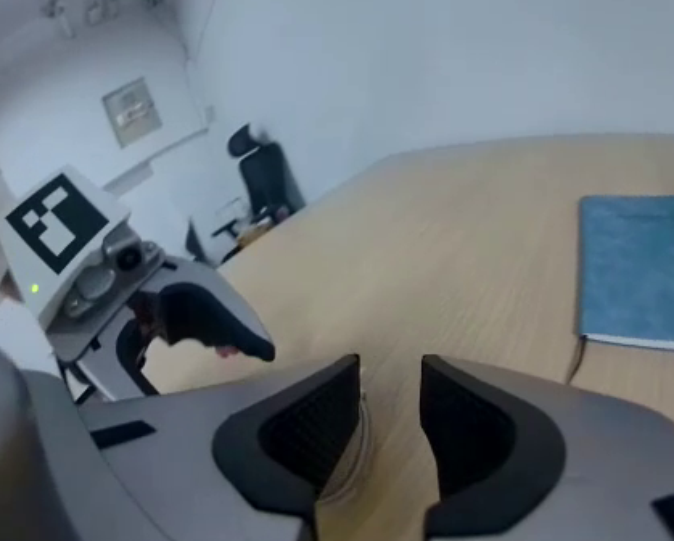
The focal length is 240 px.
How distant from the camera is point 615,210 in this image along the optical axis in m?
0.144

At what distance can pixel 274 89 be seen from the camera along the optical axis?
1.055 m

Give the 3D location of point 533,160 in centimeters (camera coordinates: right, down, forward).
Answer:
(35.2, -19.6, 32.0)

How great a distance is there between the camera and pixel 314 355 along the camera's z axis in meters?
0.249

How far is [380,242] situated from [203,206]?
105.11 inches

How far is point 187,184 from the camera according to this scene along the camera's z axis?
92.22 inches

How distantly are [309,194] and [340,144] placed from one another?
1.646 ft

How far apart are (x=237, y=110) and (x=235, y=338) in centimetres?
188.0

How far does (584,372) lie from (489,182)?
1.088ft

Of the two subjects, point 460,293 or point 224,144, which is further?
point 224,144

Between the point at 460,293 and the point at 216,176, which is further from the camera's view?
the point at 216,176

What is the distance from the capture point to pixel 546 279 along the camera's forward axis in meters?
0.165

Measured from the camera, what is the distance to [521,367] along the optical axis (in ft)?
0.436

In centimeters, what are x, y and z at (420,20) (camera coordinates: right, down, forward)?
(18.0, -64.4, 40.6)

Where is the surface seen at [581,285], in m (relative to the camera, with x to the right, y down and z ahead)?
(0.192, 0.021, 0.136)

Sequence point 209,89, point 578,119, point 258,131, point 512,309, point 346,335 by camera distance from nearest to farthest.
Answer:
point 512,309 < point 346,335 < point 578,119 < point 258,131 < point 209,89

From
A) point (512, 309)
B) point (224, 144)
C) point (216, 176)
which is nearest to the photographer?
point (512, 309)

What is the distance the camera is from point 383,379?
0.190m

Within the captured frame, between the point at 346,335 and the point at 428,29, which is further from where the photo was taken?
the point at 428,29

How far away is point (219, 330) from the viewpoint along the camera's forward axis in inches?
7.67

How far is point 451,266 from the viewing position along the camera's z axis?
0.243 meters

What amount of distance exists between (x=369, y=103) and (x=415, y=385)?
87.4 cm

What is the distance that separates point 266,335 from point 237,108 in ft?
6.144
